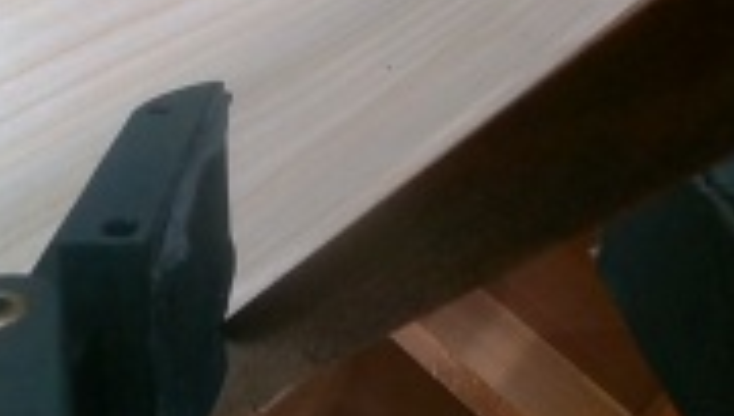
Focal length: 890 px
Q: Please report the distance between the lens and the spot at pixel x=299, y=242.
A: ~26.1cm
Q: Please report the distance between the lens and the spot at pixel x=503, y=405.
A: ~18.5cm
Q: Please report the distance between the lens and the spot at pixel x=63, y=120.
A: ~26.8cm
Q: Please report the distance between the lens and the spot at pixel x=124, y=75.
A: ~28.5cm
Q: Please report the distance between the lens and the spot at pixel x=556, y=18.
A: ~36.4cm
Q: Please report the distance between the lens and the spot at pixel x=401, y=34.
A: ~33.3cm
